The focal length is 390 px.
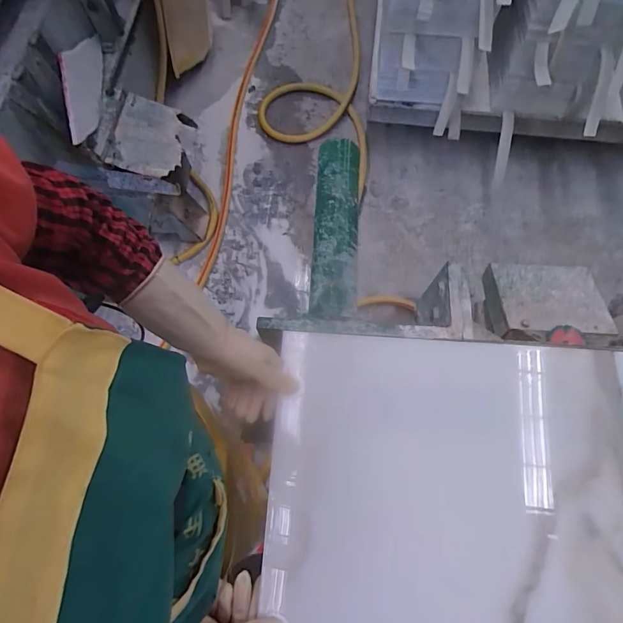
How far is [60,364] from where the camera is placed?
9.07 inches

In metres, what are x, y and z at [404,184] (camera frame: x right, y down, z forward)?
(0.361, -0.495, 1.517)

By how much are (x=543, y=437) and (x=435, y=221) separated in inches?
44.41

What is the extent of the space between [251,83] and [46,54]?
0.866 meters

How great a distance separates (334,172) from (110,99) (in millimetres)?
781

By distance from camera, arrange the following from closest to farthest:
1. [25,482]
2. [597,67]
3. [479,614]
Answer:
[25,482] → [479,614] → [597,67]

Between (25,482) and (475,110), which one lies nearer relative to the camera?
(25,482)

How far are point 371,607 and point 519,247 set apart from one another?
53.20 inches

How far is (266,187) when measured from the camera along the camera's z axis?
151.2 centimetres

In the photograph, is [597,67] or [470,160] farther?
[470,160]

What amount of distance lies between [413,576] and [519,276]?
0.807 m

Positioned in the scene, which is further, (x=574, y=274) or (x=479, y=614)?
(x=574, y=274)

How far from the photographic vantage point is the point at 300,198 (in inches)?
58.72

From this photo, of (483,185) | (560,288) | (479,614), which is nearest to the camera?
(479,614)

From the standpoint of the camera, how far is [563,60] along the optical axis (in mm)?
1145

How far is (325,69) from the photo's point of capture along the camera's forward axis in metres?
1.759

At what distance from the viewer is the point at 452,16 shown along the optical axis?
1.113 metres

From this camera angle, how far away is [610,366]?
530 mm

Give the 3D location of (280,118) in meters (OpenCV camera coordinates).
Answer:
(-0.127, -0.792, 1.600)

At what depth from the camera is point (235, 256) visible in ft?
4.671

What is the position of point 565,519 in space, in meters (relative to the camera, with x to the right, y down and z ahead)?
(0.305, 0.250, 0.469)

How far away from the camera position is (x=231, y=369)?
484 mm

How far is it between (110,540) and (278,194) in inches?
55.00
